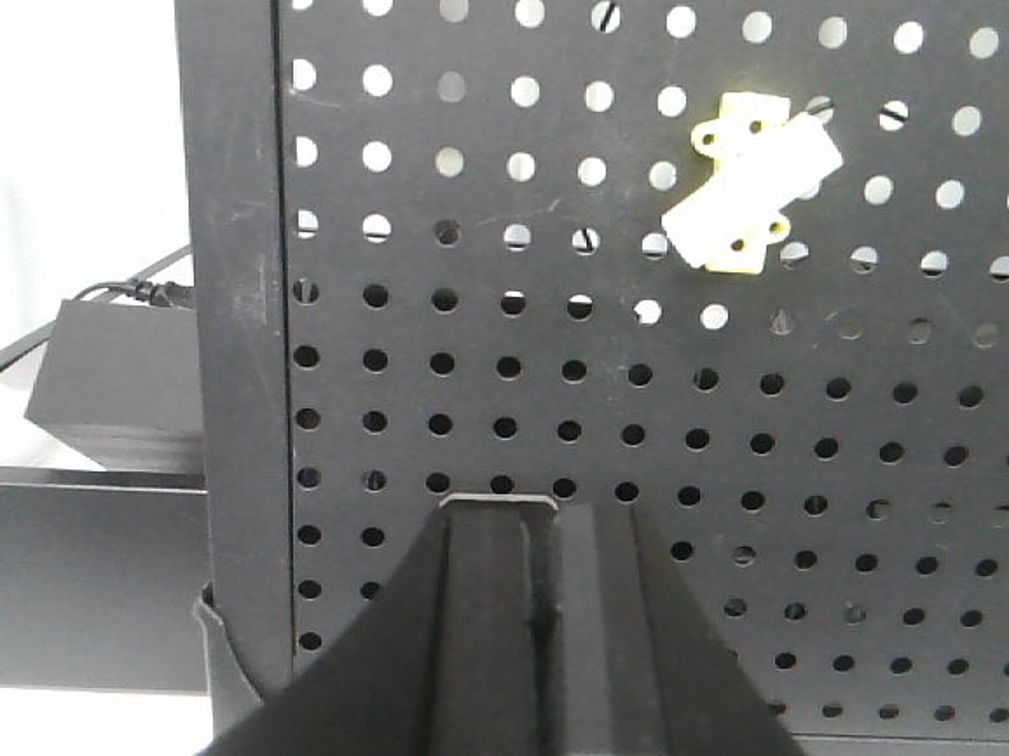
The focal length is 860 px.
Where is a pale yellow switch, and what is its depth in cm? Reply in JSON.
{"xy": [751, 184], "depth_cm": 17.1}
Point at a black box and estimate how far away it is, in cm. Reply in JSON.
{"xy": [114, 376], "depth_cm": 24.9}
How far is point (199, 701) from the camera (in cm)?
26.5
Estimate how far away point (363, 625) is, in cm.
8.4
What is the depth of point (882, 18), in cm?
17.5
